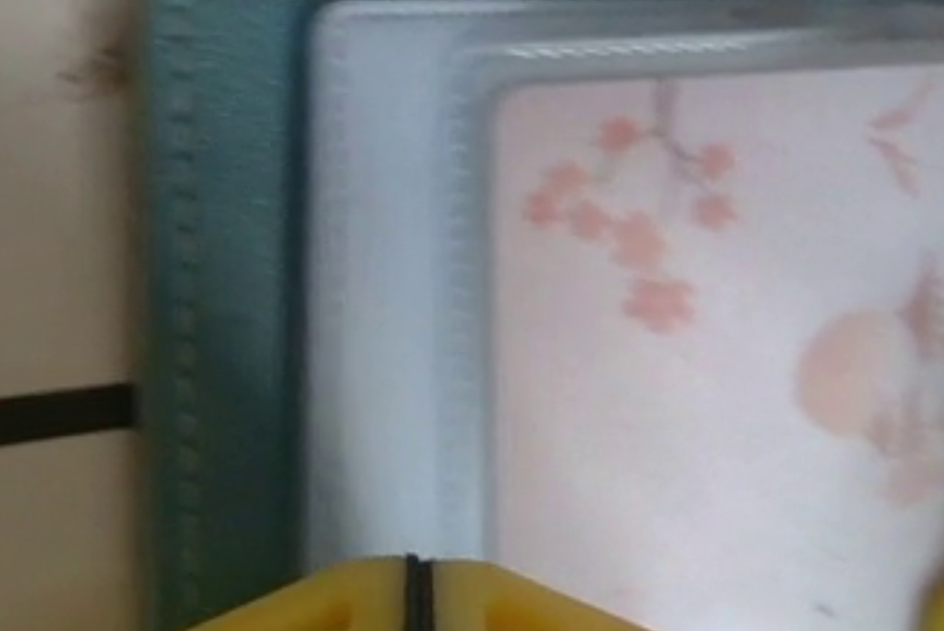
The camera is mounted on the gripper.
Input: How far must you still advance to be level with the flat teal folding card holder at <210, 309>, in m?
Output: 0.010
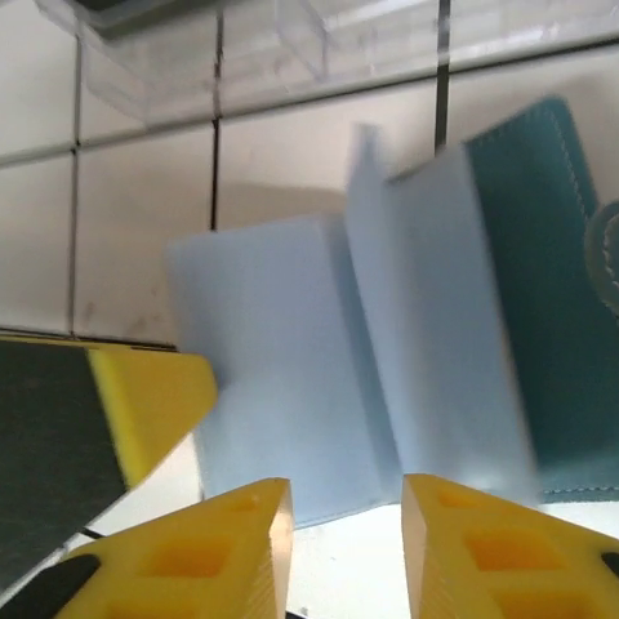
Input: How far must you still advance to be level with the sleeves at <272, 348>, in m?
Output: 0.078
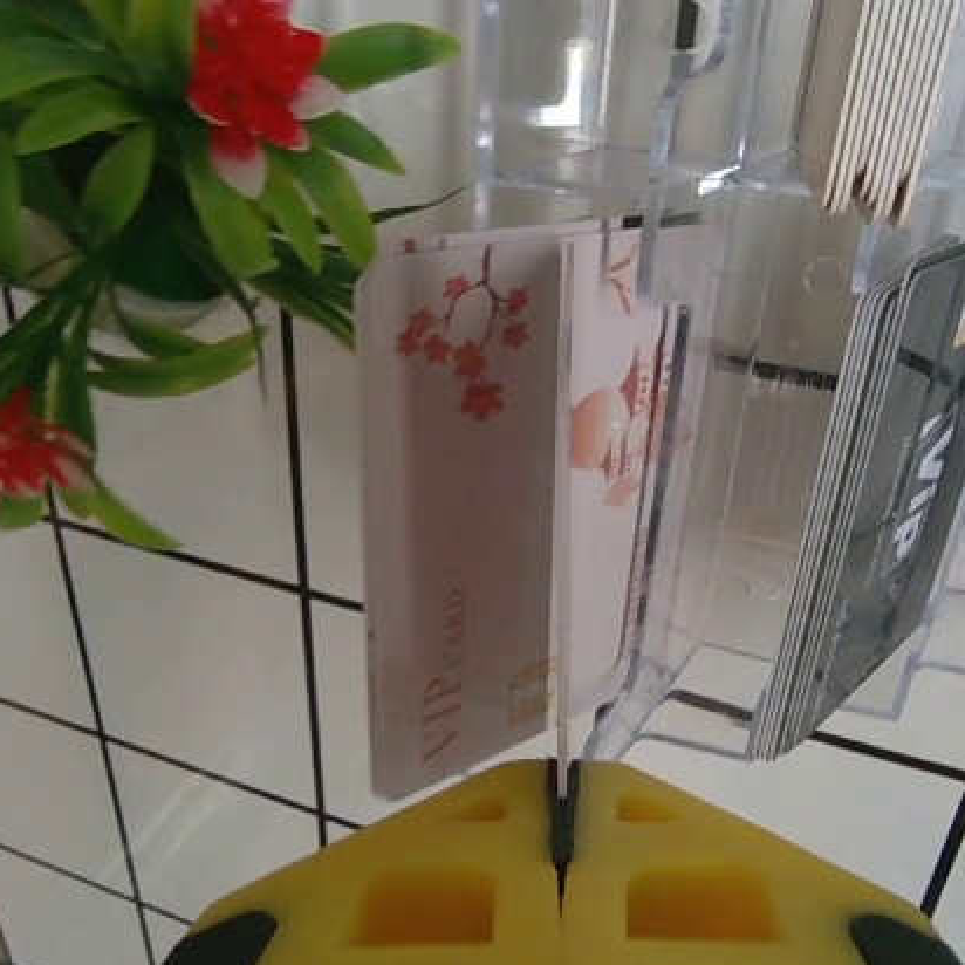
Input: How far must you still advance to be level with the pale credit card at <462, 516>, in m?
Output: 0.041
